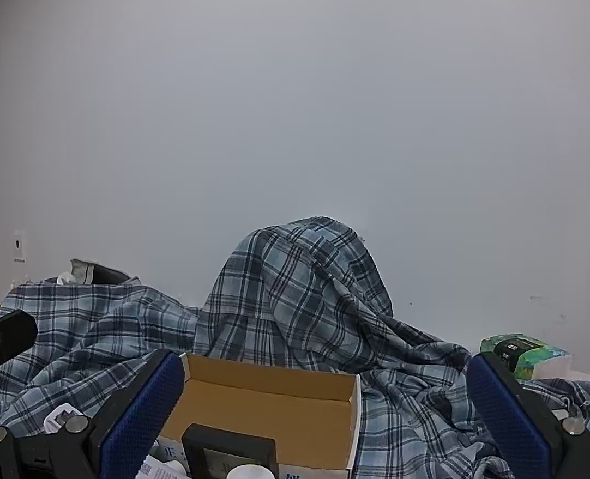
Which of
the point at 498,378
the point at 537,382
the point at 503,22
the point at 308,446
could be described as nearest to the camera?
the point at 498,378

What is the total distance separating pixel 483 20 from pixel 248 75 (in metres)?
0.503

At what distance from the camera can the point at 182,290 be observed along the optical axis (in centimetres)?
66.7

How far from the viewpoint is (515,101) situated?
0.499 metres

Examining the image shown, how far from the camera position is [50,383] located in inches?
12.09

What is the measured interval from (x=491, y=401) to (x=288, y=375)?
1.164ft

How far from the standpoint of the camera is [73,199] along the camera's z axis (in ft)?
2.432

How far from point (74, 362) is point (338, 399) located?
0.371 m

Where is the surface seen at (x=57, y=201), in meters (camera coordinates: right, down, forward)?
(-0.665, -0.113, 0.760)

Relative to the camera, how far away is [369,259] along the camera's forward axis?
48.5cm

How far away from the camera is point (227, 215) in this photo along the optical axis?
63.9 centimetres

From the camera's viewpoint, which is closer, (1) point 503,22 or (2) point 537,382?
(2) point 537,382

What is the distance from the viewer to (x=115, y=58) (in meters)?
0.700

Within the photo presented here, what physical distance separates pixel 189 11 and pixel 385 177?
616 millimetres

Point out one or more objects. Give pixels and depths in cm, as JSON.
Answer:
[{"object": "empty cardboard box", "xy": [269, 398], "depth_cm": 39.5}, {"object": "plaid cloth", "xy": [302, 295], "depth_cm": 45.1}, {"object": "black framed clock", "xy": [229, 453], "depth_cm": 20.3}, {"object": "green tissue pack", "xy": [523, 355], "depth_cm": 38.2}]

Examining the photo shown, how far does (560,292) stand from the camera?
0.493 metres

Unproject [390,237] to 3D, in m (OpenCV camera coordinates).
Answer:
(0.166, -0.005, 0.572)

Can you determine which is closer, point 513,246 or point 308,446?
point 308,446
